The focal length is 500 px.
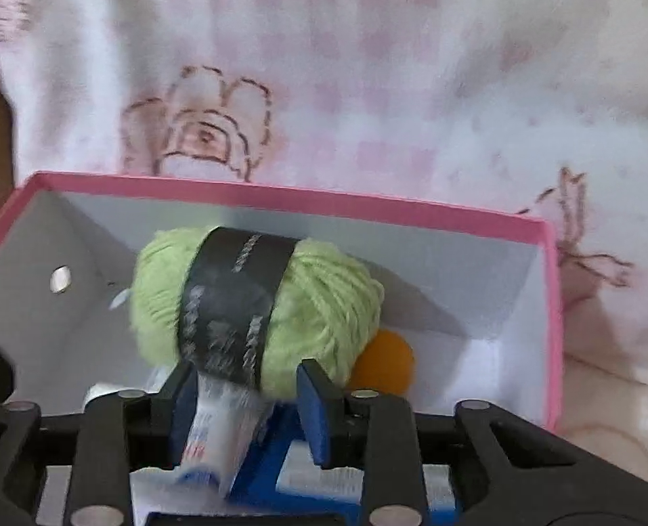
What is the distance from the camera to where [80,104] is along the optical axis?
0.281 metres

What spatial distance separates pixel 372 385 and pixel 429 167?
0.111 m

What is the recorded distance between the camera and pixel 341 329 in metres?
0.217

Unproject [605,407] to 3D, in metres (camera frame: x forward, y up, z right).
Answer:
(0.254, -0.082, 0.167)

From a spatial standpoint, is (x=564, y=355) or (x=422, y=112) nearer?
(x=422, y=112)

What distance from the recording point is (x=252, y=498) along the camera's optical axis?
0.200 metres

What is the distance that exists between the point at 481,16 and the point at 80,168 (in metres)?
0.262

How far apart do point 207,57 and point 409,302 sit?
17.2cm

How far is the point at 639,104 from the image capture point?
0.194m

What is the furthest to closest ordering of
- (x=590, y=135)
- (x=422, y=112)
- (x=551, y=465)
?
(x=422, y=112)
(x=590, y=135)
(x=551, y=465)

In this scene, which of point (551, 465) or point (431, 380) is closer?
point (551, 465)

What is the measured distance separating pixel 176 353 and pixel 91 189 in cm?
11.0

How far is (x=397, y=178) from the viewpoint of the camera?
0.829ft

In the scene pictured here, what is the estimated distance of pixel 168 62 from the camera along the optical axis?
255 mm

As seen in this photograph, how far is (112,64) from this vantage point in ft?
0.839

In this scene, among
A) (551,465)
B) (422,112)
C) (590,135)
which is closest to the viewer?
(551,465)

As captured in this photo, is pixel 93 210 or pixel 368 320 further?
pixel 93 210

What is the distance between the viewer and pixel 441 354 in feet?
0.938

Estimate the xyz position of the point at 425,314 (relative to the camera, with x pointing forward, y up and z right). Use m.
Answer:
(0.280, -0.029, 0.058)

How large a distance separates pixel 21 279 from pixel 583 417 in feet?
1.110

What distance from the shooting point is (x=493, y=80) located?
0.219 m

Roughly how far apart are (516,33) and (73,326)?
0.317 metres

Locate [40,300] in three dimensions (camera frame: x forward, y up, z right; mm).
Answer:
(280, -24, -176)
